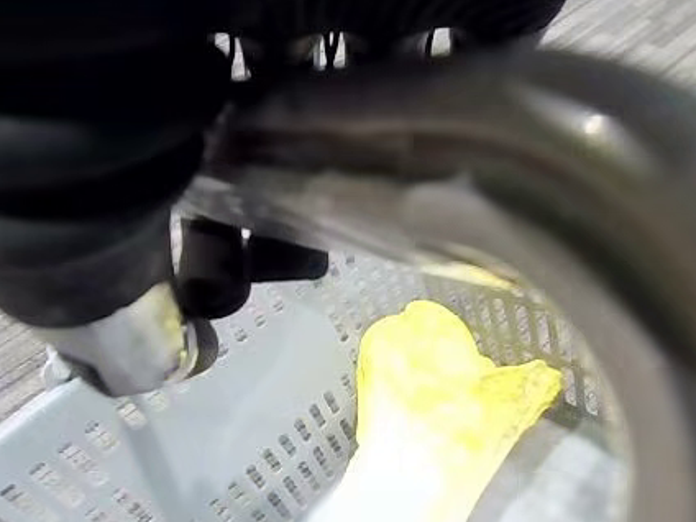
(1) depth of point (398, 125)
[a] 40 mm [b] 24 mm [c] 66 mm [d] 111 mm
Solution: c
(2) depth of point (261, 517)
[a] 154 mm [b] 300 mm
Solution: b
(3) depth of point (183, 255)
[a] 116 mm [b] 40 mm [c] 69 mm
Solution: a
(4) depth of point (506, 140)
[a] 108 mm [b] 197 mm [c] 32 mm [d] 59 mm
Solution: d
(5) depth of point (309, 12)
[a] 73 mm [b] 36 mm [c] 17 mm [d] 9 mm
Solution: a
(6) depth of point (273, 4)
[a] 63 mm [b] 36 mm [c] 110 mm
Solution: a
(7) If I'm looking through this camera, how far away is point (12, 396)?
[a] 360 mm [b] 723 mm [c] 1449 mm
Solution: b
